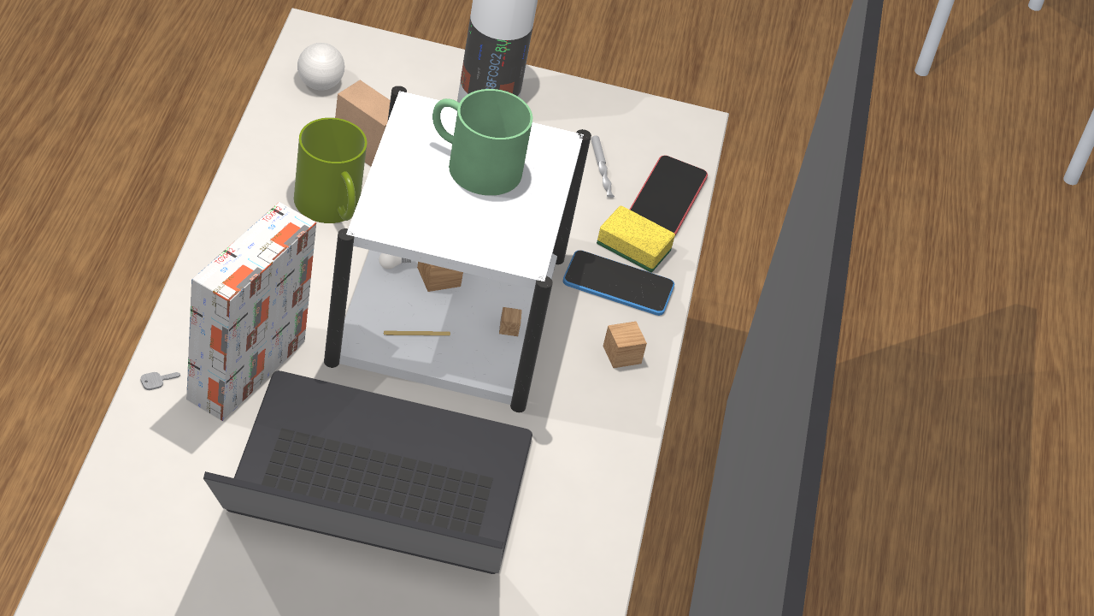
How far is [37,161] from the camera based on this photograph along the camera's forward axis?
12.287 feet

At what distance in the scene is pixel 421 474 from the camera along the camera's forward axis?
258.4 cm

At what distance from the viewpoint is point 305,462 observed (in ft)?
8.433

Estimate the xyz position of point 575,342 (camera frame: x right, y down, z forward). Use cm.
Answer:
(3.7, 4.5, 279.1)

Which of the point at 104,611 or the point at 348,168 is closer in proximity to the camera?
the point at 104,611

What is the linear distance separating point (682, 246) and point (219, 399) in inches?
27.88

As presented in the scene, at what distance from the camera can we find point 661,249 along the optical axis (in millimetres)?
2888

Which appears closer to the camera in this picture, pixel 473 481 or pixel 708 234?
pixel 473 481

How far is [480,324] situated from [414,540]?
441 millimetres

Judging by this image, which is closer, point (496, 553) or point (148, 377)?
point (496, 553)

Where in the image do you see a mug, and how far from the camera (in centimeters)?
[487, 140], 256.3 centimeters

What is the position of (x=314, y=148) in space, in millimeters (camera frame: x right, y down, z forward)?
(-311, -214, 2884)

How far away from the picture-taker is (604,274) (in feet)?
9.429

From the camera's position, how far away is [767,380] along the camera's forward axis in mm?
2888

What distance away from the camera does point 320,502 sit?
2313 mm

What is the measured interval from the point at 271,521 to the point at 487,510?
10.09 inches

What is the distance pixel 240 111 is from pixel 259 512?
5.164 feet

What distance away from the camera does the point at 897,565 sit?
3.406 m
